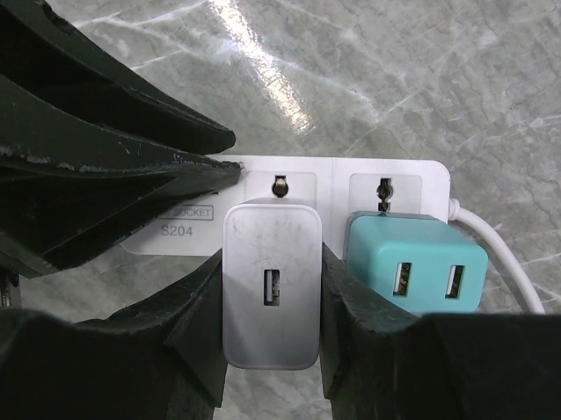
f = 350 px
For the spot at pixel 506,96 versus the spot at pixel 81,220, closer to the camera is the spot at pixel 81,220.
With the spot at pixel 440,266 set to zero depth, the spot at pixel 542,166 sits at 7.6 cm.
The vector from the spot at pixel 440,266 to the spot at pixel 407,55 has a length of 12.6 cm.
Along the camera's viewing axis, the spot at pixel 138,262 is 19.9 cm out.
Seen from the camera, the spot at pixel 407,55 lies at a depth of 18.4 cm.
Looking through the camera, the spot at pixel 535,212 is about 19.1 cm away.
